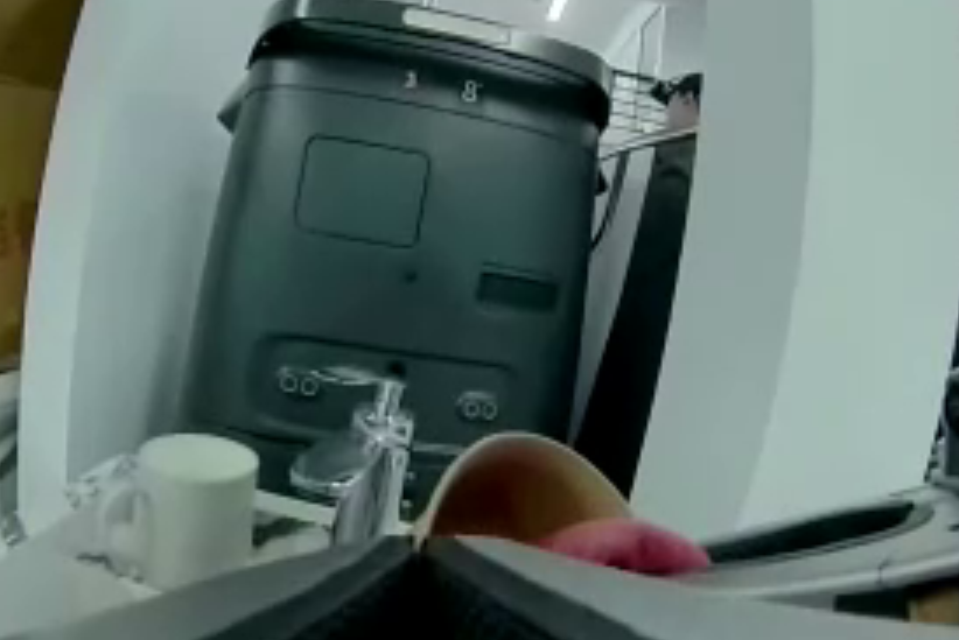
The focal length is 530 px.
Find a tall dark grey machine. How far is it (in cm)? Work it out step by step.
Location: (411, 232)
Edge pixels: (213, 229), (581, 278)
Size in pixels = √((581 − 213)² + (278 − 229)²) = 371 px
True size ≈ 50.8 cm
Distance = focal length × true size ÷ size in pixels = 530 × 50.8 ÷ 371 = 72.6 cm
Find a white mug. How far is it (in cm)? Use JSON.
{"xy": [201, 505], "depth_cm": 32.0}
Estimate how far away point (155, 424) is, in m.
0.89
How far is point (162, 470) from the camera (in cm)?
31.5
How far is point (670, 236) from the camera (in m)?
0.89
